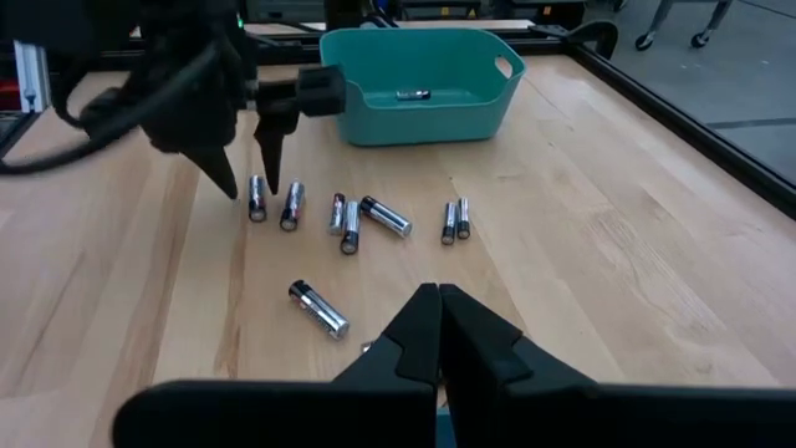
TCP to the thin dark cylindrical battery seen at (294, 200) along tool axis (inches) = 9.1
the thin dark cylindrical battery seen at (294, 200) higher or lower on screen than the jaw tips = higher
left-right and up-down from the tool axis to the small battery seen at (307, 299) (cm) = 7.3 to the left / 8.4 down
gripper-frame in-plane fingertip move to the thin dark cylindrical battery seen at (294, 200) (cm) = 10.2 to the left / 4.4 down
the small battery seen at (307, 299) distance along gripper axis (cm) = 13.9
